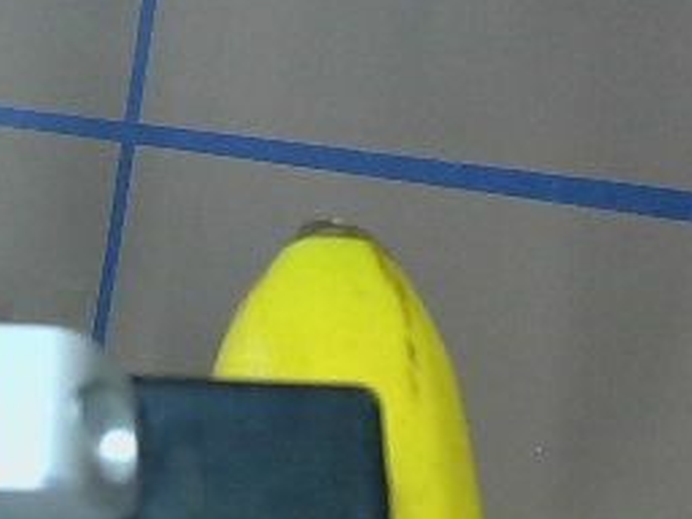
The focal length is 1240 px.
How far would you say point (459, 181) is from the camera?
0.490 metres

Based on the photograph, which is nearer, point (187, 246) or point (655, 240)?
point (655, 240)

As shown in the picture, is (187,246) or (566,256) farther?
(187,246)

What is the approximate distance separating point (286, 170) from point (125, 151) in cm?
10.5

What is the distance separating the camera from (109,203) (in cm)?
61.2

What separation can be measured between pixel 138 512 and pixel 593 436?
0.328 metres

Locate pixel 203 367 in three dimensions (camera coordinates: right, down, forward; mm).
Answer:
(-66, 50, 568)

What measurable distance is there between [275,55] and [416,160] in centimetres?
9.1

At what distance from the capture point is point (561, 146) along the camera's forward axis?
0.464m

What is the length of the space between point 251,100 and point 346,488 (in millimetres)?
427

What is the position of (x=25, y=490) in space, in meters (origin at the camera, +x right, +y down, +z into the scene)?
(-0.034, 0.024, 0.128)

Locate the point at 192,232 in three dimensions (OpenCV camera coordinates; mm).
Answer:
(-71, -13, 576)

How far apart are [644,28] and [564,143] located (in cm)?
4.7

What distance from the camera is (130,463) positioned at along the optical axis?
13.7cm

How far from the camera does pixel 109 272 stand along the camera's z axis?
60.9 centimetres

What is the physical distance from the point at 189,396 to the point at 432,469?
0.112 feet

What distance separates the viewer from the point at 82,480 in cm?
13.0

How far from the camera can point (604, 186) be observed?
45.3cm

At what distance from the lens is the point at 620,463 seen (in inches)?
17.30

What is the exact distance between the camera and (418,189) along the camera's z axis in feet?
1.642
